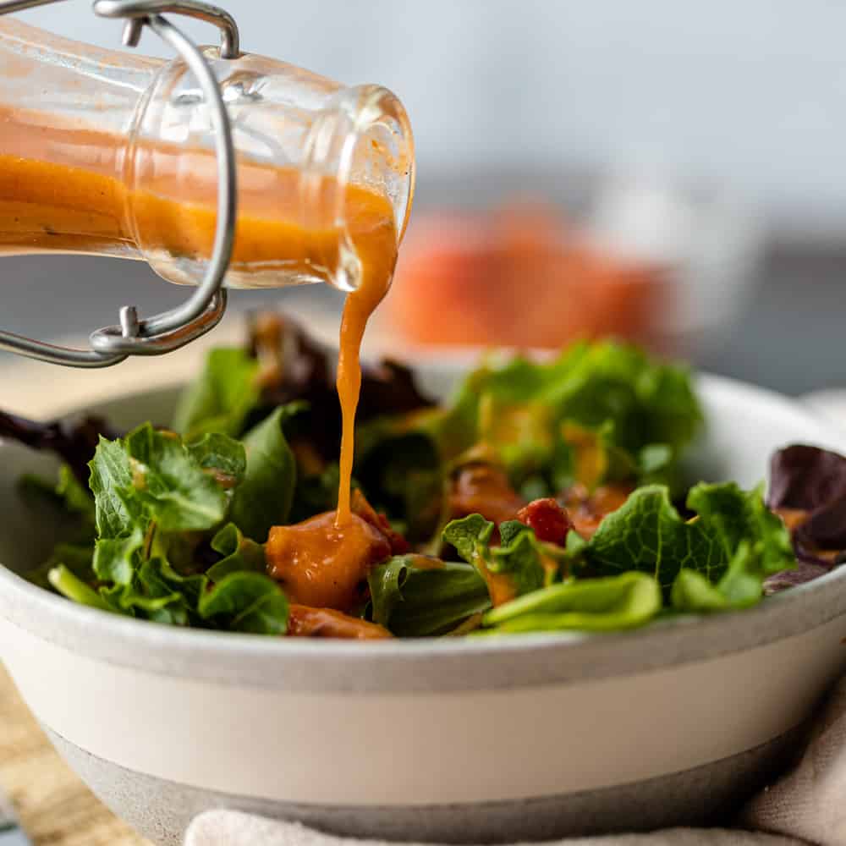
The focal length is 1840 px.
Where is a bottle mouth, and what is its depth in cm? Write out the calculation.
Pixel: (356, 178)
Edge pixels: (336, 287), (375, 85)
Apparent span = sqrt((375 - 336)**2 + (287 - 85)**2) = 206 px
True span ~ 3.3 cm
Distance from the camera = focal length * true span / apparent span = 1840 * 3.3 / 206 = 29.5 cm
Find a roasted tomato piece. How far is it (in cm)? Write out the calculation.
Pixel: (325, 560)
Edge pixels: (267, 565), (390, 553)
Apparent span = sqrt((390 - 267)**2 + (565 - 553)**2) = 124 px
True span ~ 2.1 cm
Distance from the camera = focal length * true span / apparent span = 1840 * 2.1 / 124 = 31.2 cm
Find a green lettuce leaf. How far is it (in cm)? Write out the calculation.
Pixel: (694, 541)
Edge pixels: (582, 544), (790, 546)
Apparent span = sqrt((790 - 582)**2 + (546 - 544)**2) = 208 px
True span ~ 3.3 cm
Distance from the camera = focal length * true span / apparent span = 1840 * 3.3 / 208 = 29.2 cm
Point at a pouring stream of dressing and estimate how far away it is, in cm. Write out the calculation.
Pixel: (350, 341)
Edge pixels: (335, 524), (388, 214)
Apparent span = sqrt((388 - 335)**2 + (524 - 214)**2) = 314 px
True span ~ 5.4 cm
Distance from the camera = focal length * true span / apparent span = 1840 * 5.4 / 314 = 31.6 cm
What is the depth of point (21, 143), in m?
0.310
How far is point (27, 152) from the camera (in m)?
0.309
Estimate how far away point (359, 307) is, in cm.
31.8
